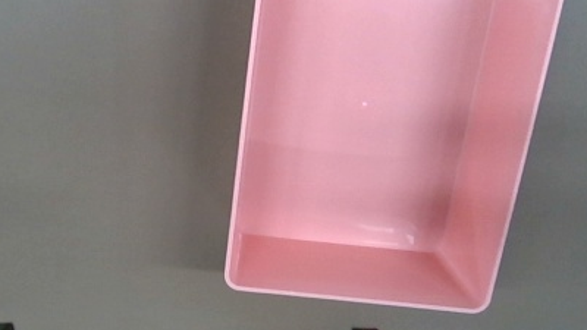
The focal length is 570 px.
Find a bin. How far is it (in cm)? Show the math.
Position in the image: (517, 129)
Opposite edges: (244, 99), (529, 132)
Size in the image = √((529 - 244)² + (132 - 99)²) = 287 px
Physical size ≈ 25.8 cm
Distance from the camera = focal length · physical size / size in the image = 570 · 25.8 / 287 = 51.2 cm
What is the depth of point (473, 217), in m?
0.544
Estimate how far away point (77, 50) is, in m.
0.563
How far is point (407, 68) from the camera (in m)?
0.560
